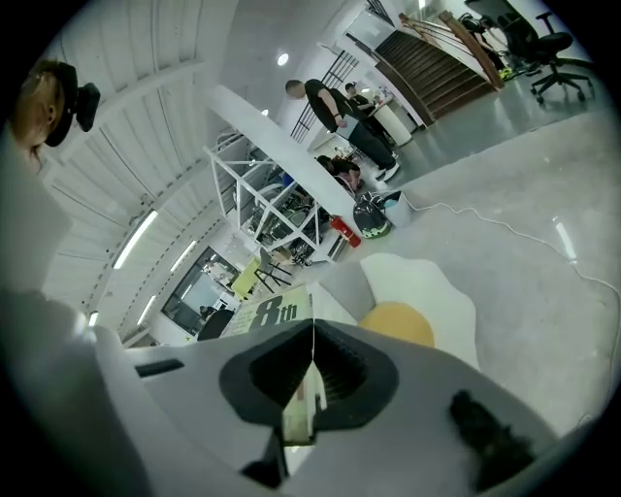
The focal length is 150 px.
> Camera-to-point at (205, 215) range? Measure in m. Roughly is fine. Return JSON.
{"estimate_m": 4.1}
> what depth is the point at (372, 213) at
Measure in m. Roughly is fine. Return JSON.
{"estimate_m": 1.3}
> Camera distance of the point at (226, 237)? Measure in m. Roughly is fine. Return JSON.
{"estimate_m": 5.4}
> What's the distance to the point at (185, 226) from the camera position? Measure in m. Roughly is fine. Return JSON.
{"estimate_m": 3.6}
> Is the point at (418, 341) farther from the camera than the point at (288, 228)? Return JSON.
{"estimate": false}
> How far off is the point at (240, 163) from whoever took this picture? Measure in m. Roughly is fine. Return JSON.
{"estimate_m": 1.4}
